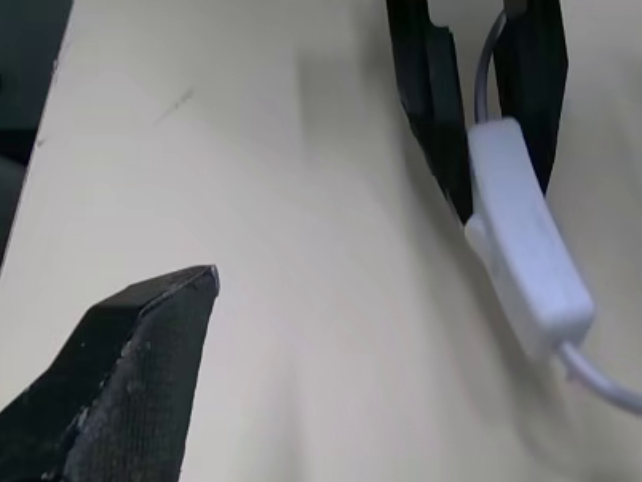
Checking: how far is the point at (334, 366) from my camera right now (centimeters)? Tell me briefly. Close to 17.9 centimetres.
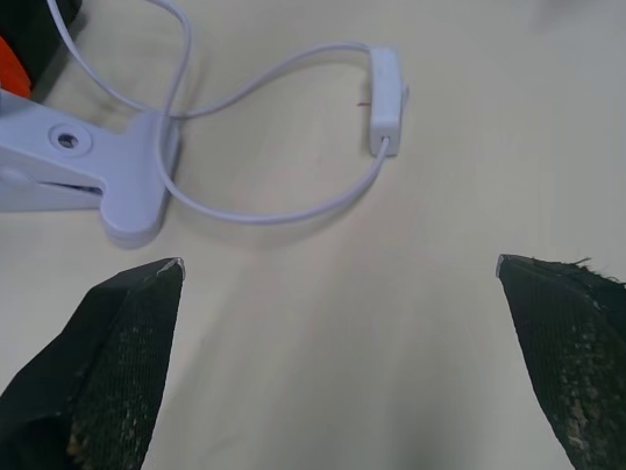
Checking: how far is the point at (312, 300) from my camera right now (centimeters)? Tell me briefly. Close to 19.2 centimetres.
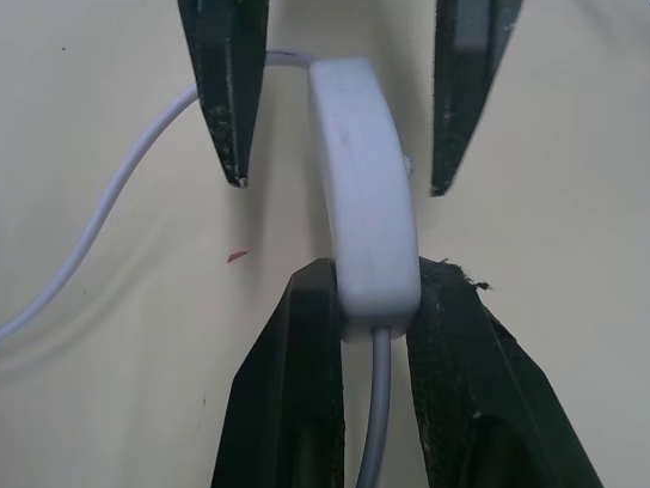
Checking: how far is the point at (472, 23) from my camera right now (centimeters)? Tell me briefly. Close to 8.9 centimetres.
